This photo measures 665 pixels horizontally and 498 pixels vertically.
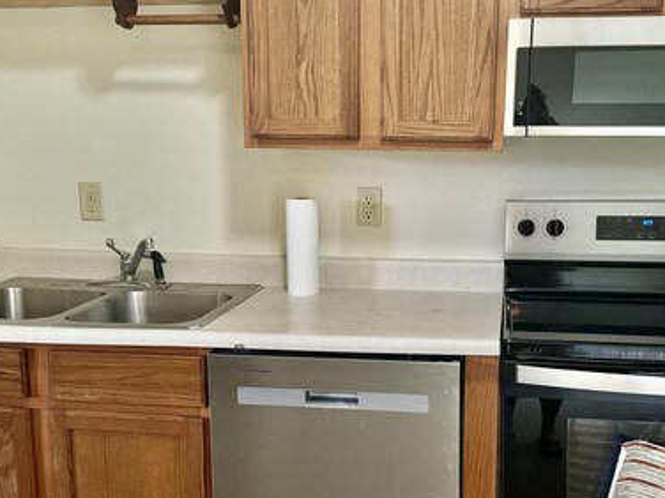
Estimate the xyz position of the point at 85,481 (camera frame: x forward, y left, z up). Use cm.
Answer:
(193, 61, -58)

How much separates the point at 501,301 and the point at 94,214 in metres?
1.30

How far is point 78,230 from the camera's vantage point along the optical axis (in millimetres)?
2494

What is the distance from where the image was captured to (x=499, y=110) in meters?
1.88

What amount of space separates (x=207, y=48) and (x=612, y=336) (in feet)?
4.68

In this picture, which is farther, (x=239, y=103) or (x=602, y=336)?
(x=239, y=103)

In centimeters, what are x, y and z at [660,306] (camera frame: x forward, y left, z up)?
(194, -85, -15)

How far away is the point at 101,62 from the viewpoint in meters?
2.39

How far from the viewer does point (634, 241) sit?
2.06 meters

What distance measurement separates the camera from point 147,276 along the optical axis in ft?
7.92

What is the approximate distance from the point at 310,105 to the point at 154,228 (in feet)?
2.46

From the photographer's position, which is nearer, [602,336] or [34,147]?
[602,336]

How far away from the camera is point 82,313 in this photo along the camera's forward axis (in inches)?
82.9

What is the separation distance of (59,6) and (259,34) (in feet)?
2.64

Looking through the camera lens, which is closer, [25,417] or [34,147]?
[25,417]

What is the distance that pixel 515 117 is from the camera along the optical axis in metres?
1.79

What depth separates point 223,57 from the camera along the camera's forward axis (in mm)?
2309

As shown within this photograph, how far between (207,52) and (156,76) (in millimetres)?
178

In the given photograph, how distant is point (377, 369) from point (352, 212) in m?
0.71

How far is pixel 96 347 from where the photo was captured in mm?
1860

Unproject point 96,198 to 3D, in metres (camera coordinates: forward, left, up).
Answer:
(2.45, 0.74, 0.16)
